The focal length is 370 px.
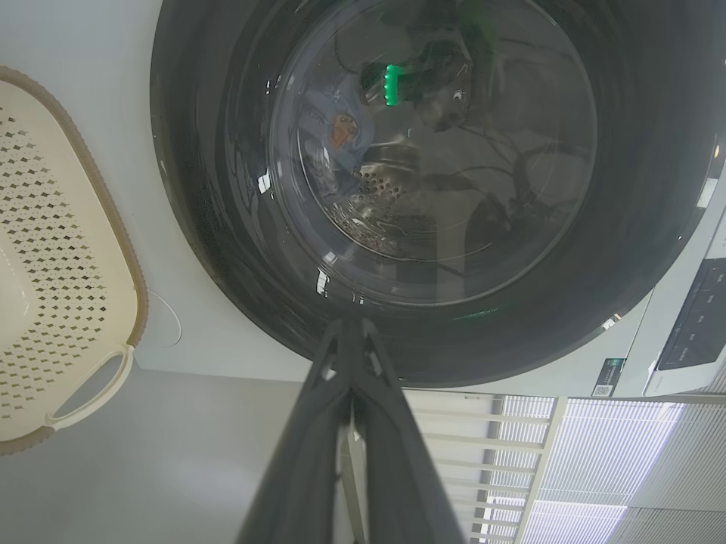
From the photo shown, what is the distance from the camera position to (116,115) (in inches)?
13.92

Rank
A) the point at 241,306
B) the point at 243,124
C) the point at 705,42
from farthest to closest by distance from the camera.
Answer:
1. the point at 241,306
2. the point at 243,124
3. the point at 705,42

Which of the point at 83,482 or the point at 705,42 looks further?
the point at 83,482

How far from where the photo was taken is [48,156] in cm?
34.3

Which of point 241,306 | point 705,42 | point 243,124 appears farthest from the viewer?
point 241,306

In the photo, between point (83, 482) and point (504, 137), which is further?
point (83, 482)

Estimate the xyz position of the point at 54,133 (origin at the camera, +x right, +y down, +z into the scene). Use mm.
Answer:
(-286, -128, 328)

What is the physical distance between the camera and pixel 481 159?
1.141ft

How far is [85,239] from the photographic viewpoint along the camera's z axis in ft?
1.295

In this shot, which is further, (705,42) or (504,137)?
(504,137)

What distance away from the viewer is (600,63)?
26.2 centimetres

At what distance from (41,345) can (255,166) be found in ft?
1.033

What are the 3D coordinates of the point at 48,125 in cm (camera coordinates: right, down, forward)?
(-28.6, -13.3, 32.1)

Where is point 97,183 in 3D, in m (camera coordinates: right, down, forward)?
(-0.270, -0.089, 0.367)

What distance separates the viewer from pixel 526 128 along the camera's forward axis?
12.59 inches

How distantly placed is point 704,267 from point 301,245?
38.5cm

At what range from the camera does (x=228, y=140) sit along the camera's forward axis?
1.057ft

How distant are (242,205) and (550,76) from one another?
11.38 inches

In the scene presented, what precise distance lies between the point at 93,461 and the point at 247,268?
396 mm

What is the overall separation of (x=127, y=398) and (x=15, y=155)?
1.282 feet

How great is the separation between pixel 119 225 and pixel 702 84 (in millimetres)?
525

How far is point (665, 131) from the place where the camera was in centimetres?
26.5

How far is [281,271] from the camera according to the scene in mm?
389
